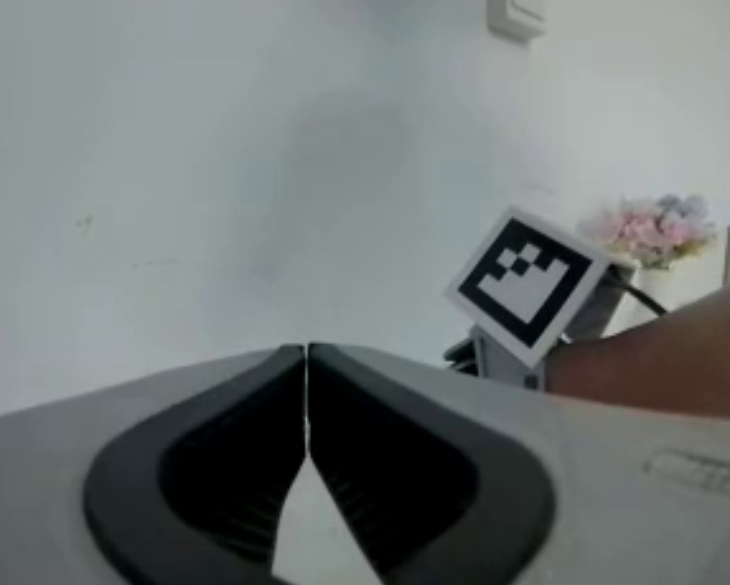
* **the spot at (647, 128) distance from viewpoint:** 676 mm.
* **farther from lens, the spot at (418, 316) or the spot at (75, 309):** The spot at (418, 316).
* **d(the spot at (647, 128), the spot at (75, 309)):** 1008 mm.
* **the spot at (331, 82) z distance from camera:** 384 mm.
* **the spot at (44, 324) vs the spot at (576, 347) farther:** The spot at (44, 324).
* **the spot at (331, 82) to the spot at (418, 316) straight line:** 308 mm.
